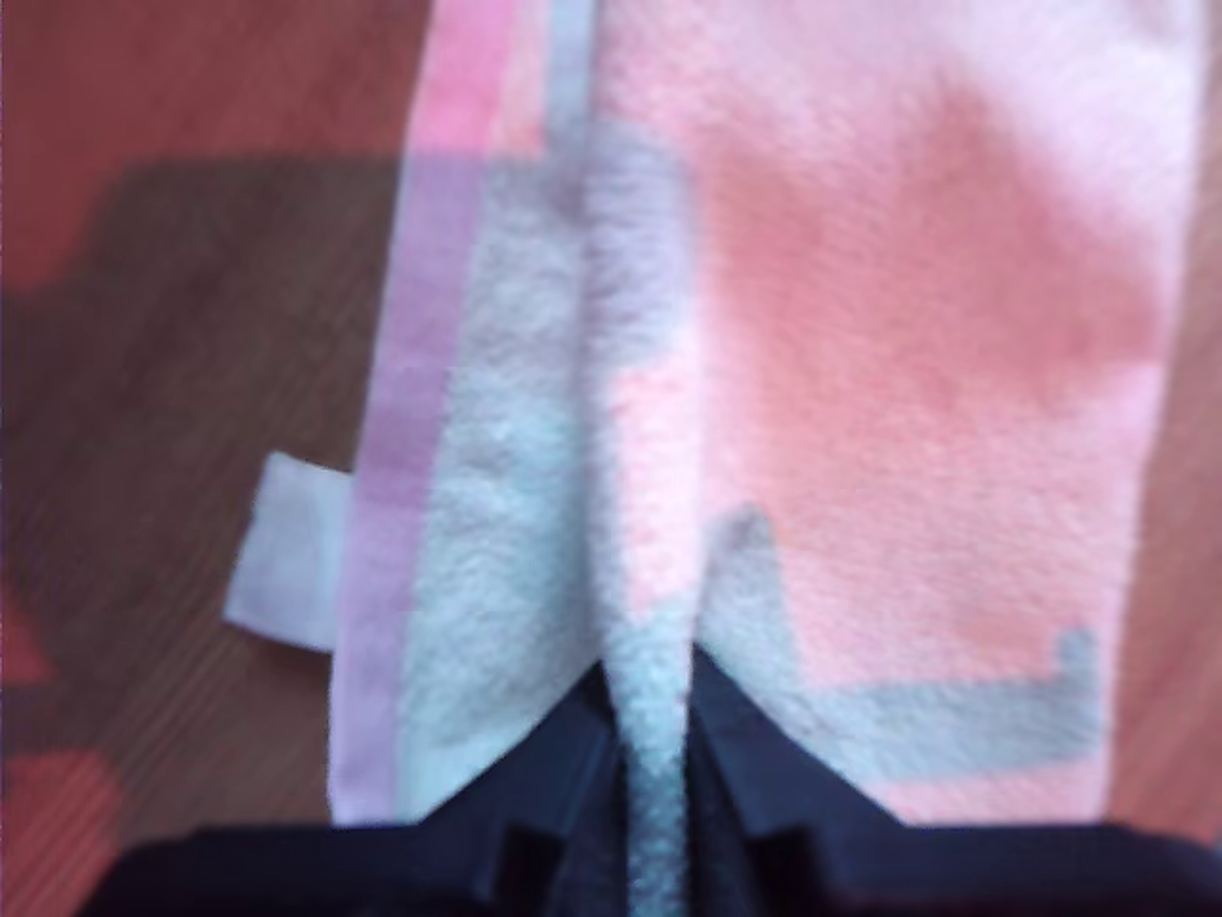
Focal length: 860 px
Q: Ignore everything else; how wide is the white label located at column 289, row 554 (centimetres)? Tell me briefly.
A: For the white label located at column 289, row 554, the width is 1.6 cm.
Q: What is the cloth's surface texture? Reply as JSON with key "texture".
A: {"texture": "fuzzy"}
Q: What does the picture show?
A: A black gripper is pinching a fold of a pink and grey towel that lies on a brown wood-grain surface.
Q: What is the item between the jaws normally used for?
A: It looks like a towel, which is normally used for drying or wiping things.
